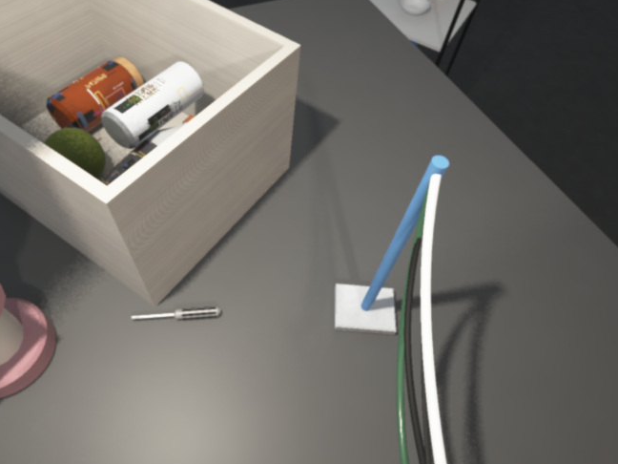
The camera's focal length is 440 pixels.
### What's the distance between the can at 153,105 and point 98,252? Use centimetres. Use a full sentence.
The segment joining the can at 153,105 and point 98,252 has a length of 19.1 cm.

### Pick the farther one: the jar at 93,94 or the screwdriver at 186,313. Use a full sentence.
Comparing the screwdriver at 186,313 and the jar at 93,94, the more distant object is the jar.

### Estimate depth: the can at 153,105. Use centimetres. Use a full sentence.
The depth of the can at 153,105 is 53.2 cm.

